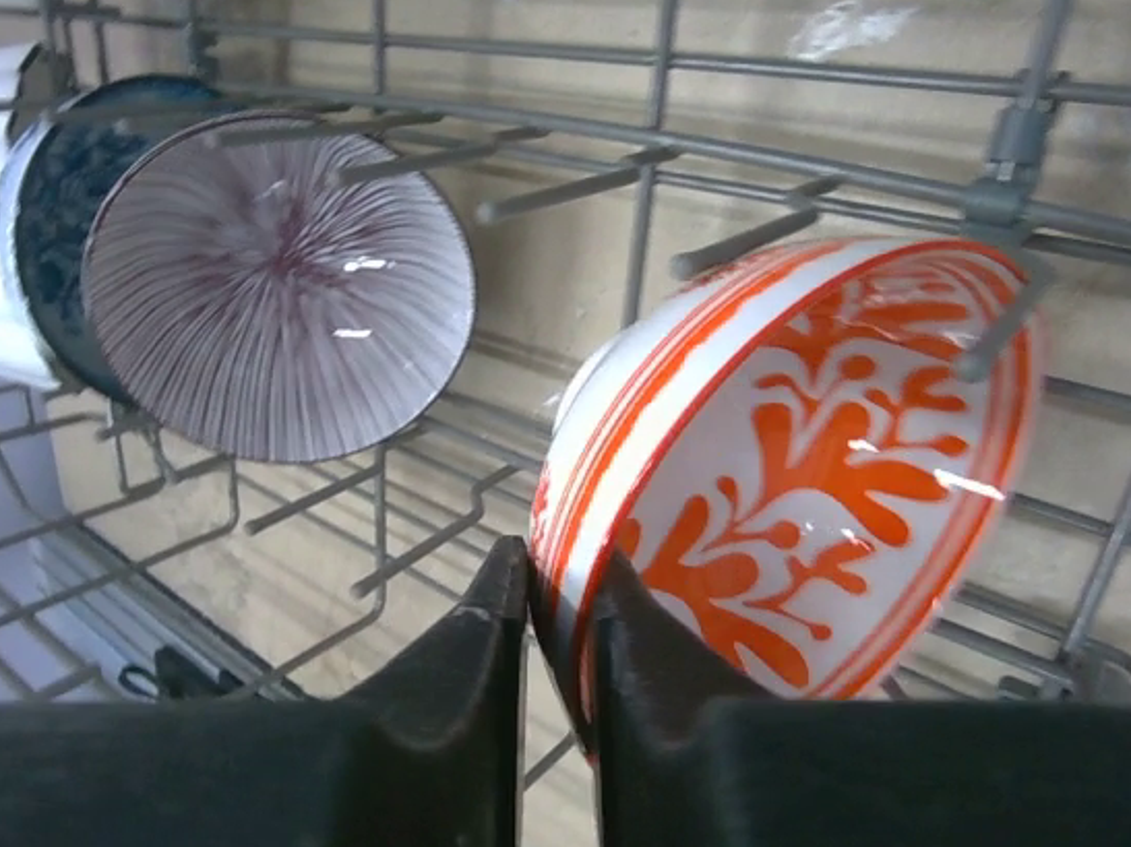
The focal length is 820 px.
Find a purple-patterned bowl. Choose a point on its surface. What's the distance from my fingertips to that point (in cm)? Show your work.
Where the fingertips would meet: at (559, 549), depth ≈ 15.0 cm
Purple-patterned bowl: at (284, 312), depth ≈ 28.8 cm
Ahead = object depth - fingertip depth = 28.8 - 15.0 = 13.8 cm
Right of the fingertips ≈ -9.9 cm
Down from the fingertips ≈ -6.9 cm
Distance = sqrt(ahead^2 + right^2 + down^2) = sqrt(13.8^2 + (-9.9)^2 + (-6.9)^2) = 18.3 cm
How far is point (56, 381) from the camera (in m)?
0.324
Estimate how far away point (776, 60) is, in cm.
22.4
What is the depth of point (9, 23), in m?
0.473
